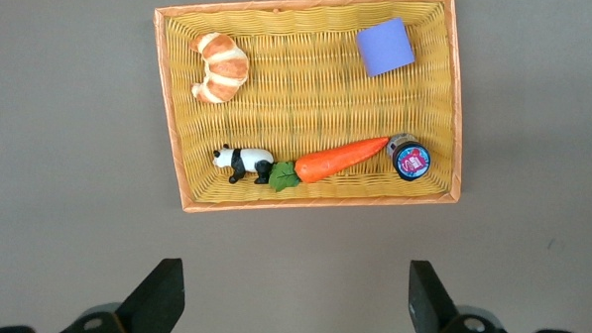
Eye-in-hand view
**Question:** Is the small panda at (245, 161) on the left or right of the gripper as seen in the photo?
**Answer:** Going by the photo, left.

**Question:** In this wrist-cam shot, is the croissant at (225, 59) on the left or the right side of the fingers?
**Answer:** Easy: left.

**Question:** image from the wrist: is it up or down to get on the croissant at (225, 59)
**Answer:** Nudge it up.

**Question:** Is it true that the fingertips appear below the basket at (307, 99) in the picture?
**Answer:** Yes.

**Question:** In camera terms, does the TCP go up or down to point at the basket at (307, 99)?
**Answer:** Shift up, then it points at the basket at (307, 99).

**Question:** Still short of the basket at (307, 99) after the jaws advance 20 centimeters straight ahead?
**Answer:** Yes.

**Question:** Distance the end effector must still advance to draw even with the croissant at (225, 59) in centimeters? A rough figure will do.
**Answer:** Close to 37 centimeters.

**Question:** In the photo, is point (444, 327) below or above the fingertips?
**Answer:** In the photo, point (444, 327) is below the fingertips.

